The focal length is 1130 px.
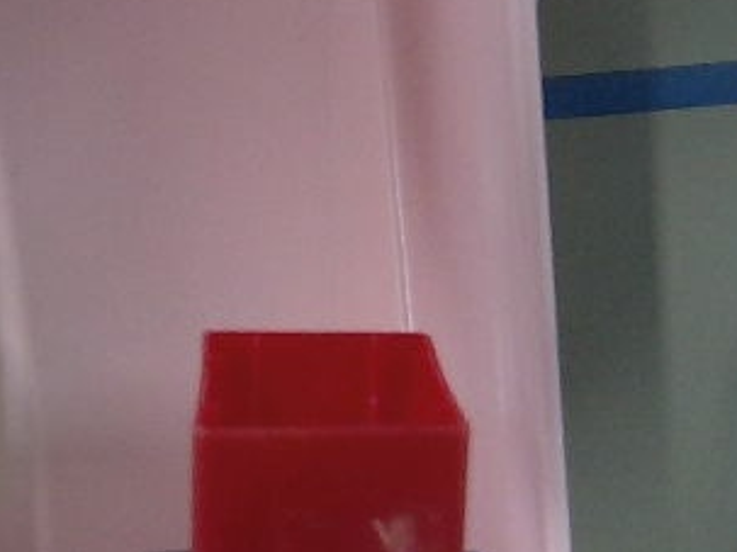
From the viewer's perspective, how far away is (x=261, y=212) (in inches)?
10.46

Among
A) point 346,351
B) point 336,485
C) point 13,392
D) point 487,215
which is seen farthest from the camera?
point 13,392

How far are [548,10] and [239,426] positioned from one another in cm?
15.4

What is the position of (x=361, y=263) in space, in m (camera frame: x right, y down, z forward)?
(-0.002, -0.003, 0.272)

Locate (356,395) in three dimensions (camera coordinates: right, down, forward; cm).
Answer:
(-0.2, 1.6, 15.6)

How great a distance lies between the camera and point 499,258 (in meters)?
0.19

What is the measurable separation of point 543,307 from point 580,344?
113mm

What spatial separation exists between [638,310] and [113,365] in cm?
12.8

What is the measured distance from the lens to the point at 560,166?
274mm

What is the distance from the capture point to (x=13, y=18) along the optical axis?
0.814 feet

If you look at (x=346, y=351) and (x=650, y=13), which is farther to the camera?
(x=650, y=13)

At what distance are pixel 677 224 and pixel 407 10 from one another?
0.284 ft

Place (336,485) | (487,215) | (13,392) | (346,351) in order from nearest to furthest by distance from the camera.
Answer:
1. (336,485)
2. (346,351)
3. (487,215)
4. (13,392)

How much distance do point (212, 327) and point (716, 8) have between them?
138mm

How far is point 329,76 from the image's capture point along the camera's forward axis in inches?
10.24

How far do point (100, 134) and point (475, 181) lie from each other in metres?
0.10

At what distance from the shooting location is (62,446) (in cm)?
27.4

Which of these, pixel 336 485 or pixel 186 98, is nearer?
pixel 336 485

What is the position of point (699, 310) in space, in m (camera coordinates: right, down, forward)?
(0.079, 0.008, 0.287)

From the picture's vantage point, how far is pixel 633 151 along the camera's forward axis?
275 mm

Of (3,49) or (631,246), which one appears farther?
(631,246)

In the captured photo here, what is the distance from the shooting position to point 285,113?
0.856ft

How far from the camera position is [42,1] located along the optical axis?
0.25 meters
